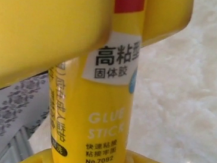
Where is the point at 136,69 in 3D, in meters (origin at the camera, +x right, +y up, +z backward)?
(0.007, 0.003, -0.063)

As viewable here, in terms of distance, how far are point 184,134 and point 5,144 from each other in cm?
56.9

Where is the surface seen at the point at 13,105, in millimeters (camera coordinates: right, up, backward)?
(-292, -72, -692)

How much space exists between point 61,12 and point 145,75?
50.0cm

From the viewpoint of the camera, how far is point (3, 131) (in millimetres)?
706

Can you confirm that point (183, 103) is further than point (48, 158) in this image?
Yes

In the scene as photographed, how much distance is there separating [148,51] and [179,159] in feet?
0.855

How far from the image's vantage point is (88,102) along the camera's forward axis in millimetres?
59

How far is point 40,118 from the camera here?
0.759m

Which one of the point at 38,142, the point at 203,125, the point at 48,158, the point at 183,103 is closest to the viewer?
the point at 48,158

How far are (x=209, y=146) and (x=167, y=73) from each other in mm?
169

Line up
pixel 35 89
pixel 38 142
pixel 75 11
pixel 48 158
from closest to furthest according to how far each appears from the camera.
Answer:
pixel 75 11, pixel 48 158, pixel 38 142, pixel 35 89

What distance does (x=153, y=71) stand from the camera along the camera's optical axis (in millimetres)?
522

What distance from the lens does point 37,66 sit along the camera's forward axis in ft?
0.145

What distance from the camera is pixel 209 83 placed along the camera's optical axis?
0.430 m

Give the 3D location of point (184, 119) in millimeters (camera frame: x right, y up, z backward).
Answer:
(129, -66, -422)

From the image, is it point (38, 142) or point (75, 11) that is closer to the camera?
point (75, 11)

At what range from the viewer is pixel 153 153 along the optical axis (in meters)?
0.421

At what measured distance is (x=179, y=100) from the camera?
1.468 feet

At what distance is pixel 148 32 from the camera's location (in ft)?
0.208

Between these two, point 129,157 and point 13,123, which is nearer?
point 129,157

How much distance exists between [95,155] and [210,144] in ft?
1.163

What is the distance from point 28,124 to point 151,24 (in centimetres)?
74.9
